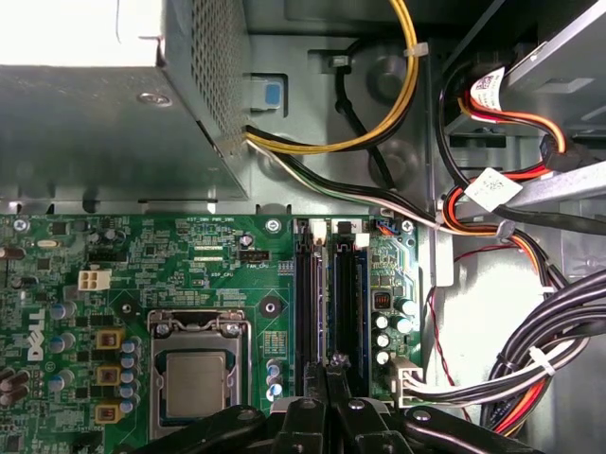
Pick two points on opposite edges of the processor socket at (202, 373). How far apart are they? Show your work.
Real span: about 5.1 cm
Edge pixels: (149, 375), (251, 373)
Span in the image = sqrt((251 - 149)^2 + (375 - 373)^2) = 102 px
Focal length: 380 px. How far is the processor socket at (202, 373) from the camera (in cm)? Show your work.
Depth = focal length * real span / span in the image = 380 * 5.1 / 102 = 19.0 cm
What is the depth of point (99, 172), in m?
0.14
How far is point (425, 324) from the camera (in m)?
0.21
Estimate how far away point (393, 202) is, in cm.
20.0
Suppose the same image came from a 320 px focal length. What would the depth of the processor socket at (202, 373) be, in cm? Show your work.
Depth = focal length * real span / span in the image = 320 * 5.1 / 102 = 16.0 cm
